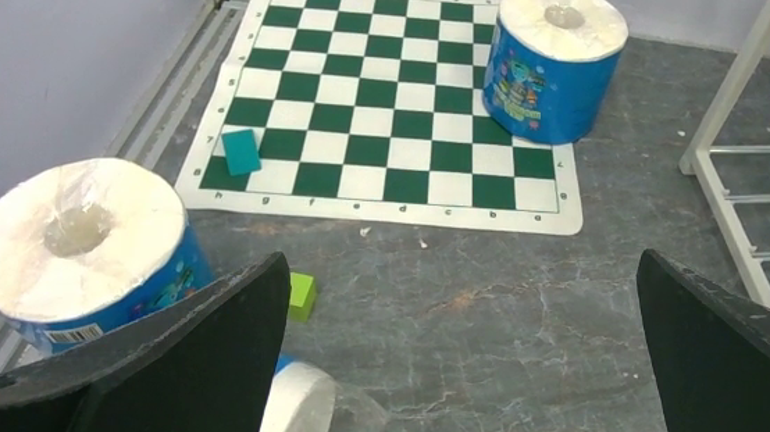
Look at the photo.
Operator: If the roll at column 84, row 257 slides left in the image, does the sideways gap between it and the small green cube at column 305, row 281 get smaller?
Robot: no
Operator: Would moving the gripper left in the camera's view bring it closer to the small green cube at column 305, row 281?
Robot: yes
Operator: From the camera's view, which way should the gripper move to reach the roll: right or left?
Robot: left
